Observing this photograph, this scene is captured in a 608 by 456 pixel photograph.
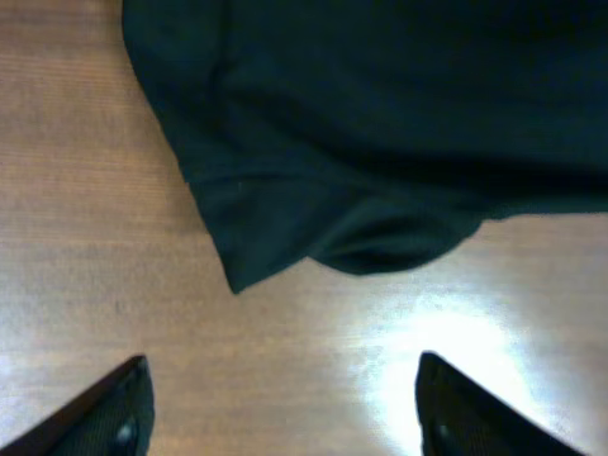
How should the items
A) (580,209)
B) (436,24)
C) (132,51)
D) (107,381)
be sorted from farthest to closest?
1. (580,209)
2. (436,24)
3. (132,51)
4. (107,381)

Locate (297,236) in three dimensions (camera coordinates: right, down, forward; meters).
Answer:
(-0.004, 0.005, 0.225)

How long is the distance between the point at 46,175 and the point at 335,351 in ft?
0.638

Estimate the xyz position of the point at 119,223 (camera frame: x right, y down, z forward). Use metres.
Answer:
(-0.100, -0.002, 0.219)

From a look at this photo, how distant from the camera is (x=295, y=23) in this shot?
0.710 feet

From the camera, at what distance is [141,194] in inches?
8.61

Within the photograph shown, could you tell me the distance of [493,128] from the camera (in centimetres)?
25.6

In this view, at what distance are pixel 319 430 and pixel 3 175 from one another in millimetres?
239

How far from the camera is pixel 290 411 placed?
26.3cm

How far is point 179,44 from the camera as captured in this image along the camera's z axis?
20.7 cm

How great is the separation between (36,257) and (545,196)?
0.305m

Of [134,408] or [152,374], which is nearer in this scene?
[134,408]

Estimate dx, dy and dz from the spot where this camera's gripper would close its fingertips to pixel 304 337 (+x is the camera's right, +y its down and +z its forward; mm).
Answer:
(5, 34, 161)

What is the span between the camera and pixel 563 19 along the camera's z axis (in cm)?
25.1

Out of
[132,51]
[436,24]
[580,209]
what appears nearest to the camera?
[132,51]

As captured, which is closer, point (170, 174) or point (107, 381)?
point (107, 381)

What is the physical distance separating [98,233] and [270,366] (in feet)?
0.421

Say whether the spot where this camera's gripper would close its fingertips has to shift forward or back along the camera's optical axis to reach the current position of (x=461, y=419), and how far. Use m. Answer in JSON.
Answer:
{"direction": "back", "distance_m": 0.023}

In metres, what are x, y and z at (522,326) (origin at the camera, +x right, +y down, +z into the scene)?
(0.152, 0.069, 0.291)

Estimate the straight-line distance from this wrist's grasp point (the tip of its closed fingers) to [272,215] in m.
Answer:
0.136

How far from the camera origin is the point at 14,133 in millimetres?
200

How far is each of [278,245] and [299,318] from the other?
5.6cm

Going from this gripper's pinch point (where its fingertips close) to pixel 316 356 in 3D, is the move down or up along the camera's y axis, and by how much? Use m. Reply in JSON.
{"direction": "down", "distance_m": 0.047}

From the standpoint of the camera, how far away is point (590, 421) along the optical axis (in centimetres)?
32.1

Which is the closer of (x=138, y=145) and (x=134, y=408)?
(x=134, y=408)

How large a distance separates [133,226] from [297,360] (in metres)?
0.128

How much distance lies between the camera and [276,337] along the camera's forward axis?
252 mm
